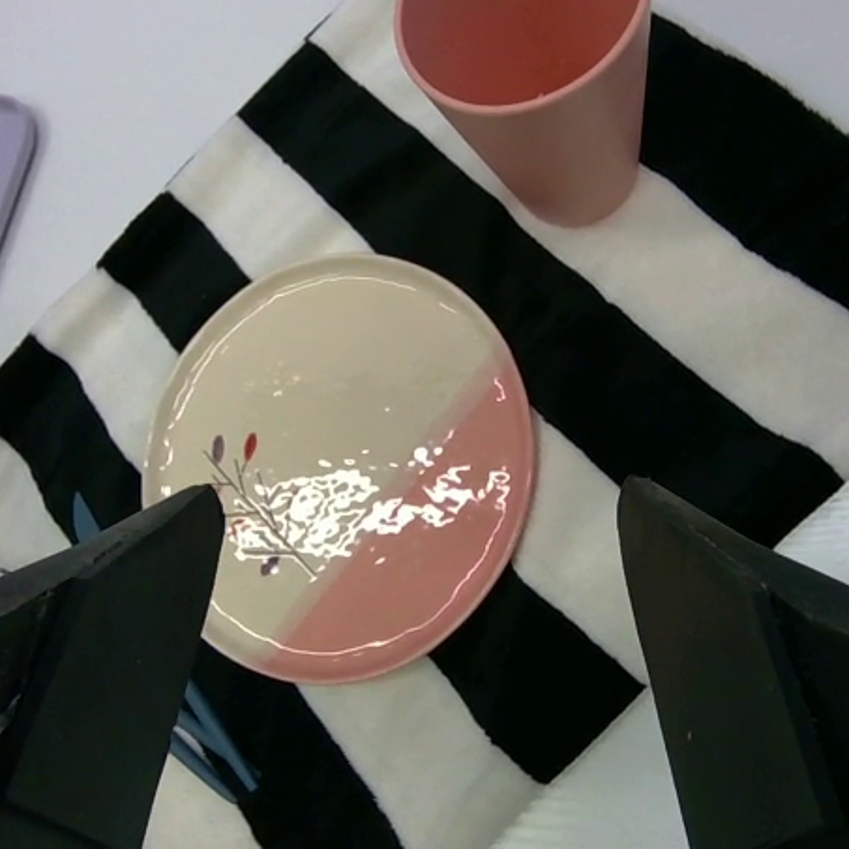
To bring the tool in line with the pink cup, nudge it right.
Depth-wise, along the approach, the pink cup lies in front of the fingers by 22.8 cm.
